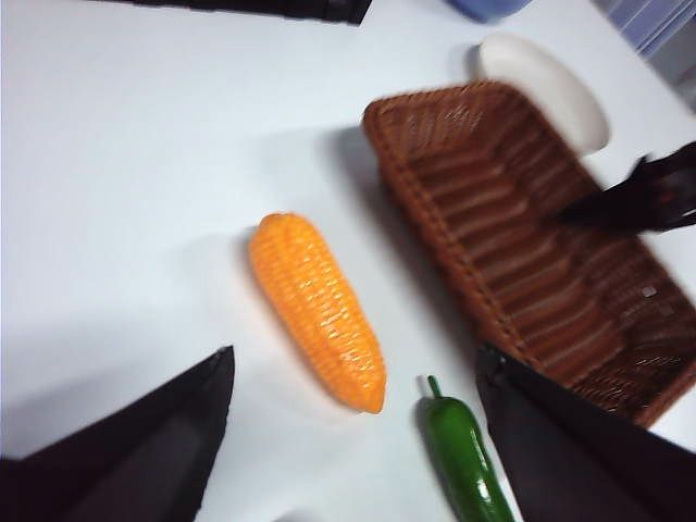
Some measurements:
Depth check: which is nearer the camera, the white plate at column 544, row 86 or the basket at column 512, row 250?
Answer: the basket
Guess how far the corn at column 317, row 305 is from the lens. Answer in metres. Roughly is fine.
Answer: about 0.29m
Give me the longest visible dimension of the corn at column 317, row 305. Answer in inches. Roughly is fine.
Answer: about 5in
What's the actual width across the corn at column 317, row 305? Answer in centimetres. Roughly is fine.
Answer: about 5cm
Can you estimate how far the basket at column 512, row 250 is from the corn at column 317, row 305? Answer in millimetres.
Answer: about 223mm
